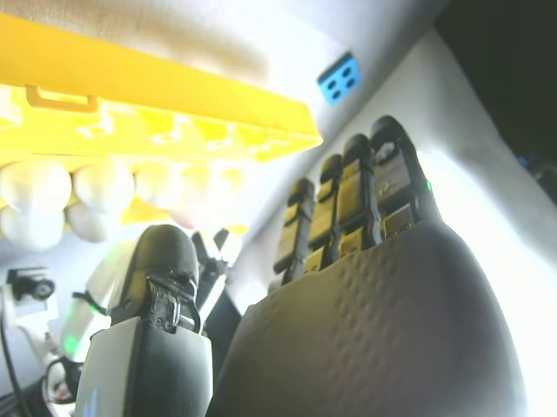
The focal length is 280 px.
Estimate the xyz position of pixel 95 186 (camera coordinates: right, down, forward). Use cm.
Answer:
(-14.0, -2.1, 19.7)

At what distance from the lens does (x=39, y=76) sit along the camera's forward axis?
0.108 metres

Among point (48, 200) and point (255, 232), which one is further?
point (255, 232)

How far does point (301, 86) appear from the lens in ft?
0.924

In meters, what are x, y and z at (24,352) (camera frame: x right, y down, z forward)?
(-0.419, 0.211, 0.423)

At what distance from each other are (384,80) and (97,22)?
307 millimetres

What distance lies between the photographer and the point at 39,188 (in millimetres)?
168

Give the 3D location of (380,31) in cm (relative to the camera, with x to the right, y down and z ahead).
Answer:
(8.6, -18.6, 28.2)

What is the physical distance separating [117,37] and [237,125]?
0.274 ft

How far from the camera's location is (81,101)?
119mm

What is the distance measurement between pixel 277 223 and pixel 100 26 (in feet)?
1.230

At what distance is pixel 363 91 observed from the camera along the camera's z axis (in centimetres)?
34.9

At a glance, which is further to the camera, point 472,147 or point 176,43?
point 472,147

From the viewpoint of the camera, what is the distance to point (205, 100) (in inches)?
6.62

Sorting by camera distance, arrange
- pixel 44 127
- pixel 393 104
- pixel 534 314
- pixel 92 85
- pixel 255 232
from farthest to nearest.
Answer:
pixel 255 232 → pixel 393 104 → pixel 534 314 → pixel 44 127 → pixel 92 85

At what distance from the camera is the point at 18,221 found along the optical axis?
0.181 metres

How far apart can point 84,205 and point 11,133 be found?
0.081m

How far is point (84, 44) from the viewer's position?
0.124 metres

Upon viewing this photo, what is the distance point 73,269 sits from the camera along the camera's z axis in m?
0.330

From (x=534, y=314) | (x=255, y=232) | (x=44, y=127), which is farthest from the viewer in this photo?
(x=255, y=232)

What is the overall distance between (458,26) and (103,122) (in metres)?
0.380

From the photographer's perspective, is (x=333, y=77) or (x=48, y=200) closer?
(x=48, y=200)

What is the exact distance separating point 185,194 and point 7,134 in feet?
0.426
